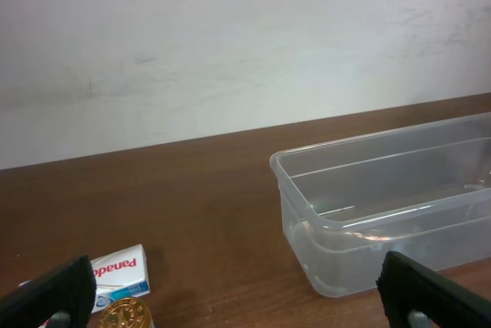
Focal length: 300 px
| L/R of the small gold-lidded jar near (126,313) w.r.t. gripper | left |
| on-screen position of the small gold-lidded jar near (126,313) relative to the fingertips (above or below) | below |
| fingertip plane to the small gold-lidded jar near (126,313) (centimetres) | 8 |
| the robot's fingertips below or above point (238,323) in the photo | above |
